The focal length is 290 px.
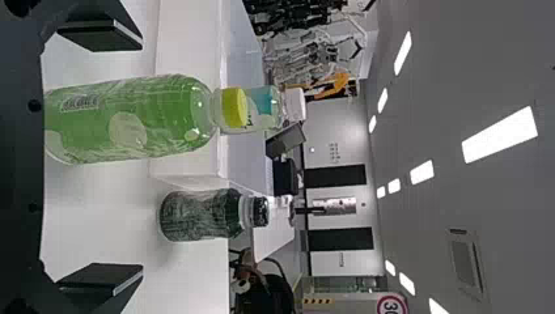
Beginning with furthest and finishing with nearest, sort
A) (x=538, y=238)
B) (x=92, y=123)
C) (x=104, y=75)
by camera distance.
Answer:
(x=538, y=238) → (x=104, y=75) → (x=92, y=123)

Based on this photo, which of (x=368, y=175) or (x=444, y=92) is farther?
(x=368, y=175)

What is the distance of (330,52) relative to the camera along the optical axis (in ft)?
13.462

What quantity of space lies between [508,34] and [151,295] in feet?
11.041

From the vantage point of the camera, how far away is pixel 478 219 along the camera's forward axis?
10.608ft

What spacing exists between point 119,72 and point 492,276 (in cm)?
392.4

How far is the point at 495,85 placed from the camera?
2774mm

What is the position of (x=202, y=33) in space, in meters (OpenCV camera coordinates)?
(-0.106, -0.165, 0.379)

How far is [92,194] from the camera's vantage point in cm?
25.9

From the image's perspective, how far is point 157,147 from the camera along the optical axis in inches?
8.12

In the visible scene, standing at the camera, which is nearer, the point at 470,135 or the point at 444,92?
the point at 470,135

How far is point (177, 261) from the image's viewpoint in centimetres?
39.1

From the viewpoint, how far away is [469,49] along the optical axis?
3187mm

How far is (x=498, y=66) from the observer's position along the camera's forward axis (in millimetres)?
2723

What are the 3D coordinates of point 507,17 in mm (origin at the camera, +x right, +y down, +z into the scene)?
(2046, -1255, 2555)

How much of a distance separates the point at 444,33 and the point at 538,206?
2499 millimetres

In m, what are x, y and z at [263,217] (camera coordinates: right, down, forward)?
(-0.022, 0.077, 0.355)

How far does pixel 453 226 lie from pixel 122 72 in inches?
176.71

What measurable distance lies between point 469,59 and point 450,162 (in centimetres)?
135.7

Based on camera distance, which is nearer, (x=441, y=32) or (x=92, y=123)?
(x=92, y=123)

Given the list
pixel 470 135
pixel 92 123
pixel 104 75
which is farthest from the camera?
pixel 470 135

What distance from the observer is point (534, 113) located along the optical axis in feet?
7.527

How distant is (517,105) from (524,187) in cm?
72.9
